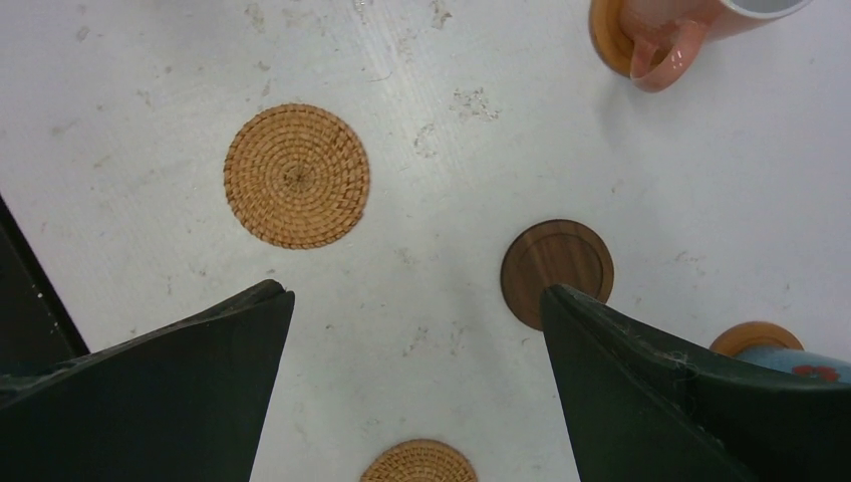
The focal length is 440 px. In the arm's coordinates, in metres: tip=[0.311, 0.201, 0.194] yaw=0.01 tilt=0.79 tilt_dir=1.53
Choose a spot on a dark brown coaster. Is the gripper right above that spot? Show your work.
Dark brown coaster: pixel (557, 266)
Spot straight below the gripper: (404, 243)
Error right in the picture ≈ 0.119 m
Error up in the picture ≈ -0.018 m
Picture right, in the arm's axes = (cos(yaw), sin(yaw)) = (cos(0.01), sin(0.01)) = (1.000, 0.010)
Picture up, in the arm's axes = (-sin(yaw), cos(yaw)) = (-0.010, 1.000)
Move = error right × picture right + error up × picture up = 0.119 × (1.000, 0.010) + (-0.018) × (-0.010, 1.000) = (0.119, -0.017) m
New position = tip + move = (0.311, 0.201) + (0.119, -0.017) = (0.430, 0.184) m
Distance to move = √(0.119² + (-0.017)²) = 0.120 m
Lined up (within 0.02 m)? 0.120 ≥ 0.02, so no
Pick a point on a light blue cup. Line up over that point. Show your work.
Light blue cup: pixel (798, 364)
Spot straight below the gripper: (404, 243)
Error right in the picture ≈ 0.273 m
Error up in the picture ≈ -0.081 m
Picture right, in the arm's axes = (cos(yaw), sin(yaw)) = (cos(0.01), sin(0.01)) = (1.000, 0.010)
Picture up, in the arm's axes = (-sin(yaw), cos(yaw)) = (-0.010, 1.000)
Move = error right × picture right + error up × picture up = 0.273 × (1.000, 0.010) + (-0.081) × (-0.010, 1.000) = (0.274, -0.078) m
New position = tip + move = (0.311, 0.201) + (0.274, -0.078) = (0.585, 0.123) m
Distance to move = √(0.274² + (-0.078)²) = 0.285 m
Lined up before moving (within 0.02 m)? 0.285 ≥ 0.02, so no
